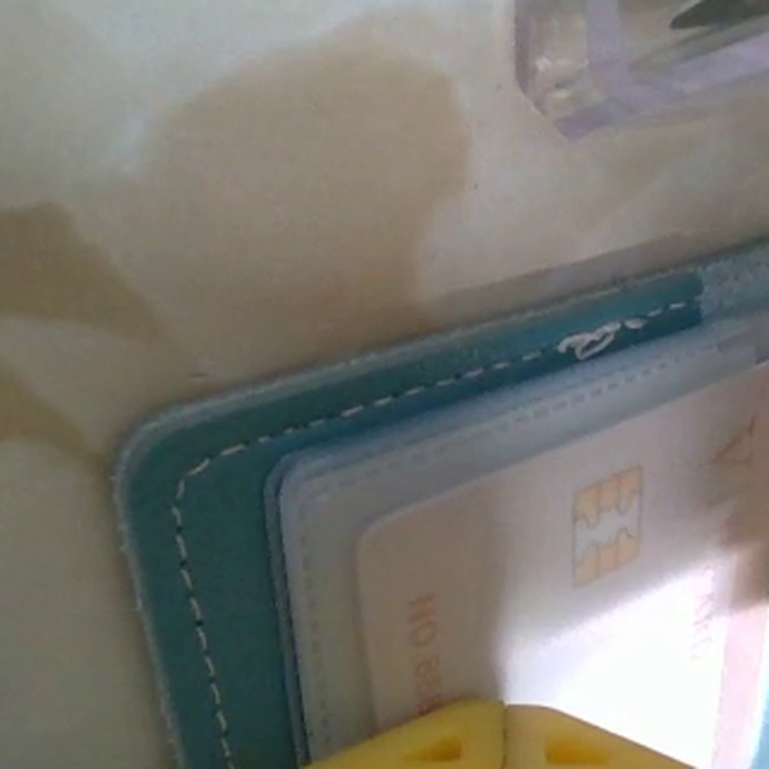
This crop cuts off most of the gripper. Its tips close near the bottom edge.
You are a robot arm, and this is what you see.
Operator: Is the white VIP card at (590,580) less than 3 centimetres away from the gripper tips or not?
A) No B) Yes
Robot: B
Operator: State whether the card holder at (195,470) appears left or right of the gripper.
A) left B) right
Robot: A
